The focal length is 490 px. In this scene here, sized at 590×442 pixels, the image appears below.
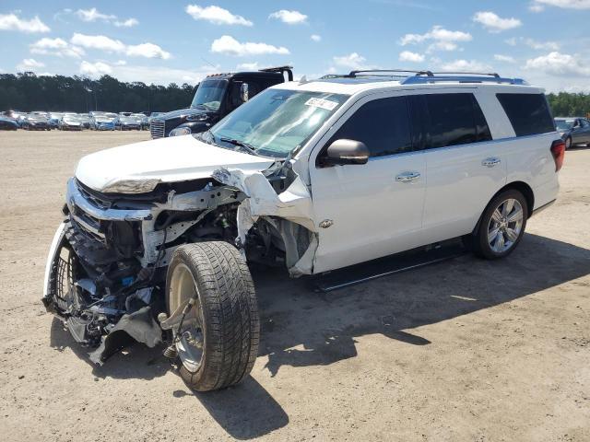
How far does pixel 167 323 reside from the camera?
350 cm

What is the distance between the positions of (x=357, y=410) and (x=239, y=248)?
147 cm

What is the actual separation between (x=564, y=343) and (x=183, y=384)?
3.11 meters

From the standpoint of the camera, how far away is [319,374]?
362 cm

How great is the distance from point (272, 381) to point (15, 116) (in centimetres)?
5066

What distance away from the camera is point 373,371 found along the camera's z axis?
3650 millimetres

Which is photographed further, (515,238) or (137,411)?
(515,238)

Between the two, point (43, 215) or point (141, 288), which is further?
point (43, 215)

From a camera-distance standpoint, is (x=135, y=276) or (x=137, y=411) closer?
(x=137, y=411)

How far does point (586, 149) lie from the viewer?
72.4 feet

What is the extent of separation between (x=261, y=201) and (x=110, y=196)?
4.11 ft

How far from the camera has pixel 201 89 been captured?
41.2ft

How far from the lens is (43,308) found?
457 centimetres

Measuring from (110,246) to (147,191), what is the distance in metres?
0.61

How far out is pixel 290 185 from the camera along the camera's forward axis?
408cm

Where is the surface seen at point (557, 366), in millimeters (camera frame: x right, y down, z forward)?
(2017, 1117, 3789)

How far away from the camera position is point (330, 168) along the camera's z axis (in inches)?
167

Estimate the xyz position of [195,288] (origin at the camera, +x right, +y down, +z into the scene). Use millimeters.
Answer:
(-673, 460, 3344)

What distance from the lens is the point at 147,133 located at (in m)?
40.7

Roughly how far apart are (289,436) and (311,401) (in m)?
0.37

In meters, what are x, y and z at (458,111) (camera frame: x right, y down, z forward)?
(1.75, -1.17, 5.28)

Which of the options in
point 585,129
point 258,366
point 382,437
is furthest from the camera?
point 585,129

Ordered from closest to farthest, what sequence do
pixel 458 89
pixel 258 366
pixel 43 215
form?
1. pixel 258 366
2. pixel 458 89
3. pixel 43 215
